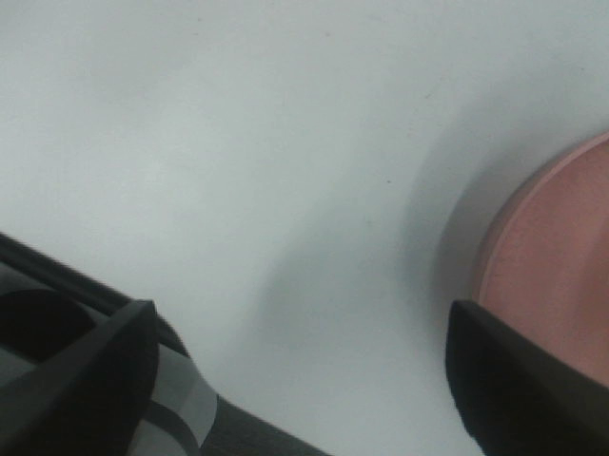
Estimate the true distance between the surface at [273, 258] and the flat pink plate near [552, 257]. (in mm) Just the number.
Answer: 144
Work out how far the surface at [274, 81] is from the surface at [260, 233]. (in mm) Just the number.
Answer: 78
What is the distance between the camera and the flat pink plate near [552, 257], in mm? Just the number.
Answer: 247
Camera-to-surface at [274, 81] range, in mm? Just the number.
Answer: 242
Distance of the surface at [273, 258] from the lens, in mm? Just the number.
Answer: 243
